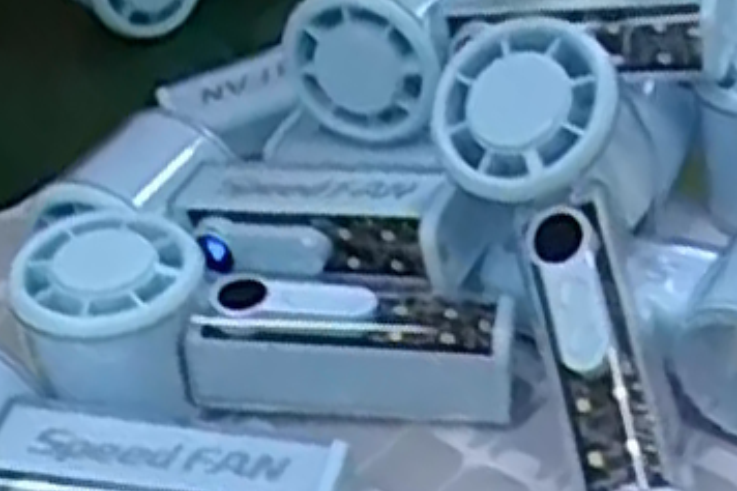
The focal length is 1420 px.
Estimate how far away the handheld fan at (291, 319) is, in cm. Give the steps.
Edge pixels: (9, 287), (510, 382)
Real size ≈ 16.1 cm
Size in the image = √((510 − 9)² + (382 − 287)²) = 510 px
Depth = focal length × real size ÷ size in the image = 1420 × 16.1 ÷ 510 = 44.8 cm
